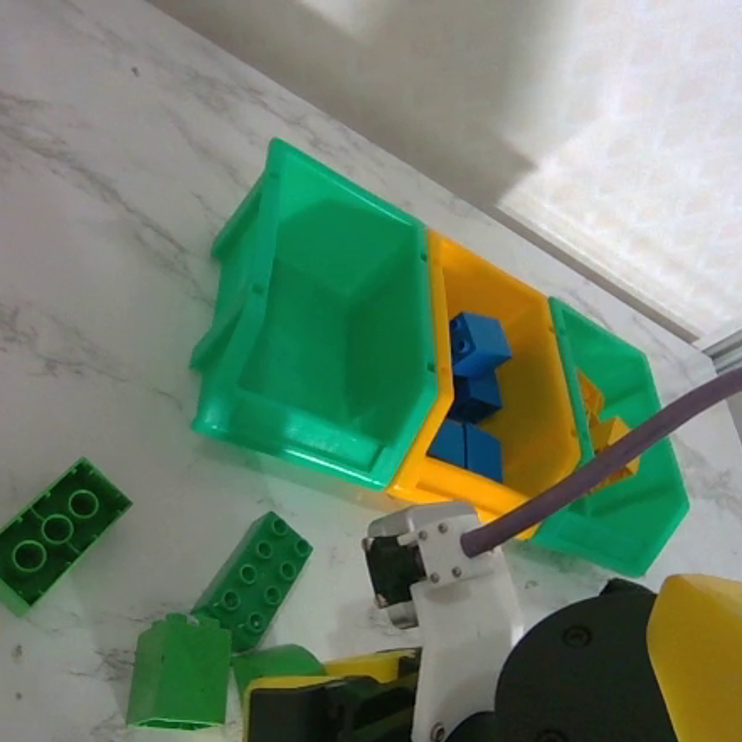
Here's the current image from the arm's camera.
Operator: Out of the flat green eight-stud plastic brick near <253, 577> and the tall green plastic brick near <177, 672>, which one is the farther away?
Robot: the flat green eight-stud plastic brick
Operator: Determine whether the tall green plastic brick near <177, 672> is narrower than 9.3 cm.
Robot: yes
